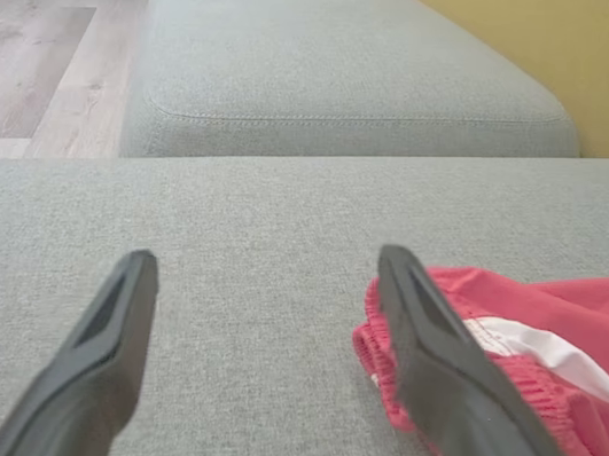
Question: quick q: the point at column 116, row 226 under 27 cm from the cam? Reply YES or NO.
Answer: NO

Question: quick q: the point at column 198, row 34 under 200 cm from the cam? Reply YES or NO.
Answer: YES

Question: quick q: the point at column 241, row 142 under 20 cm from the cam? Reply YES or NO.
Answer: NO

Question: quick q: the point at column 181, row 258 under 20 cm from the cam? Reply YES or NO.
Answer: NO

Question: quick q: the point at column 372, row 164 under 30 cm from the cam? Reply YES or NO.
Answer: NO

